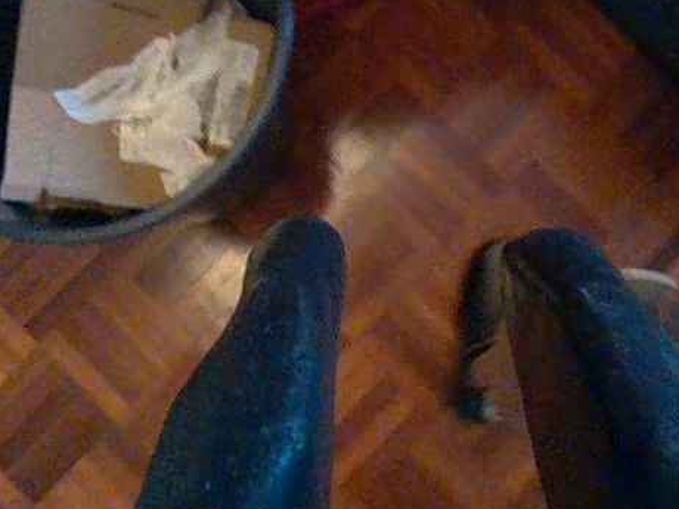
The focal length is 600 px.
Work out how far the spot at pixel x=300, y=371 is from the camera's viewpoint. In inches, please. I'd say 2.5 inches.
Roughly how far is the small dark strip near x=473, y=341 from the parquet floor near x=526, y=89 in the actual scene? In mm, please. roughly 294 millimetres
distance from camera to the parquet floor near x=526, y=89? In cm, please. Its depth is about 66.8 centimetres.
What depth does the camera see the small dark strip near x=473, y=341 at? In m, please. Maybe 0.665 metres.
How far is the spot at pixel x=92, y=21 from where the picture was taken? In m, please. 0.533 metres or so.
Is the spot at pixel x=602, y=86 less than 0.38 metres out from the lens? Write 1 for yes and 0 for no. 0
